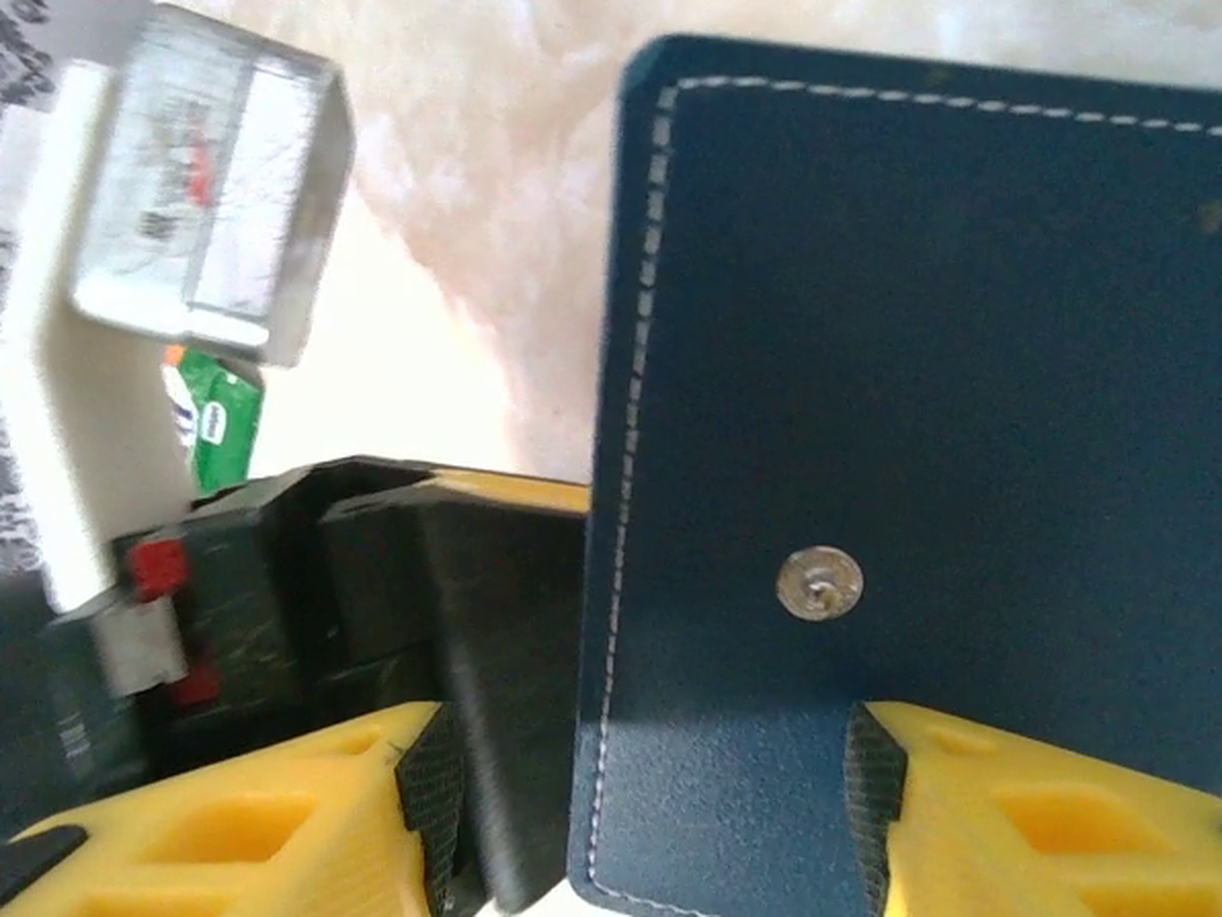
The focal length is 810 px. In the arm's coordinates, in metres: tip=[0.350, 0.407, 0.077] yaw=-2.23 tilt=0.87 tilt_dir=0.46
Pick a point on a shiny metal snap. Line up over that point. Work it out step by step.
Shiny metal snap: pixel (821, 581)
Going straight down, the gripper lands at: (925, 616)
Error right in the picture ≈ 0.013 m (as if seen from straight overhead; perspective puts the point's pixel left of the landing spot)
Error up in the picture ≈ 0.020 m
Picture right, in the arm's axes = (cos(yaw), sin(yaw)) = (cos(-2.23), sin(-2.23)) = (-0.612, -0.790)
Picture up, in the arm's axes = (-sin(yaw), cos(yaw)) = (0.790, -0.612)
Move = error right × picture right + error up × picture up = 0.013 × (-0.612, -0.790) + 0.020 × (0.790, -0.612) = (0.008, -0.023) m
Target = tip + move = (0.350, 0.407) + (0.008, -0.023) = (0.358, 0.384) m
Length of the move = √(0.008² + (-0.023)²) = 0.024 m
Lined up before moving (within 0.02 m)? 0.024 ≥ 0.02, so no
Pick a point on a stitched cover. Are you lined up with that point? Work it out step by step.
Stitched cover: pixel (958, 325)
Going straight down, the gripper lands at: (925, 616)
Error right in the picture ≈ 0.027 m
Error up in the picture ≈ 0.049 m
Picture right, in the arm's axes = (cos(yaw), sin(yaw)) = (cos(-2.23), sin(-2.23)) = (-0.612, -0.790)
Picture up, in the arm's axes = (-sin(yaw), cos(yaw)) = (0.790, -0.612)
Move = error right × picture right + error up × picture up = 0.027 × (-0.612, -0.790) + 0.049 × (0.790, -0.612) = (0.022, -0.051) m
Target = tip + move = (0.350, 0.407) + (0.022, -0.051) = (0.372, 0.356) m
Length of the move = √(0.022² + (-0.051)²) = 0.056 m
Lined up (within 0.02 m)? 0.056 ≥ 0.02, so no
